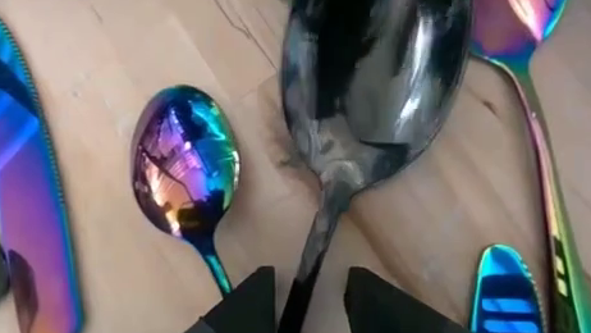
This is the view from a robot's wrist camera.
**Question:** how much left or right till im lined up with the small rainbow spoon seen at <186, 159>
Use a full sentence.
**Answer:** The left-right offset of the small rainbow spoon seen at <186, 159> with respect to the end effector is 3.2 centimetres left.

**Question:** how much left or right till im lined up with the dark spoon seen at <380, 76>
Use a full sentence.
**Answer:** The left-right offset of the dark spoon seen at <380, 76> with respect to the end effector is 1.2 centimetres right.

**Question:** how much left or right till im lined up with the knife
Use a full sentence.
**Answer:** The left-right offset of the knife with respect to the end effector is 8.4 centimetres left.

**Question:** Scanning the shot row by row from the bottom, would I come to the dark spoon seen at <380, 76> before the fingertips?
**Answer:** No.

